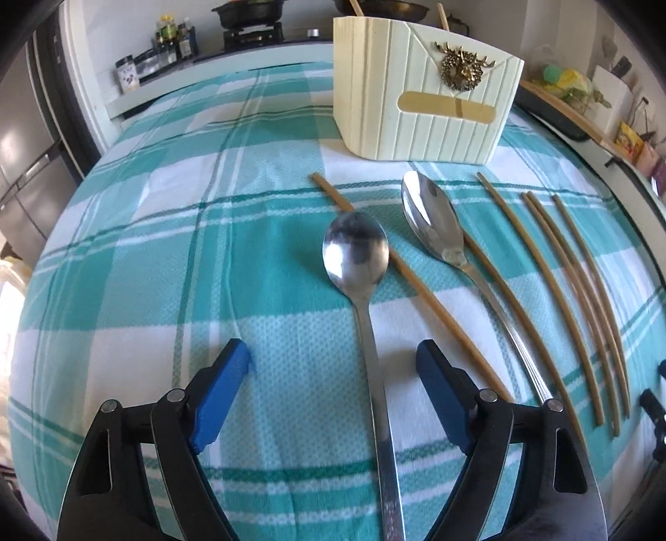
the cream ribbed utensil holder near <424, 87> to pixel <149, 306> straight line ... 10 in
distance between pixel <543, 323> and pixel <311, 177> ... 8 in
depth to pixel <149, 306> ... 5 in
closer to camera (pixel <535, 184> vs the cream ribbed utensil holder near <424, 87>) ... the cream ribbed utensil holder near <424, 87>
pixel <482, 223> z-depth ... 6 in
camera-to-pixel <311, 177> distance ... 7 in
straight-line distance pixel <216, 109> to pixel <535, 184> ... 17 in
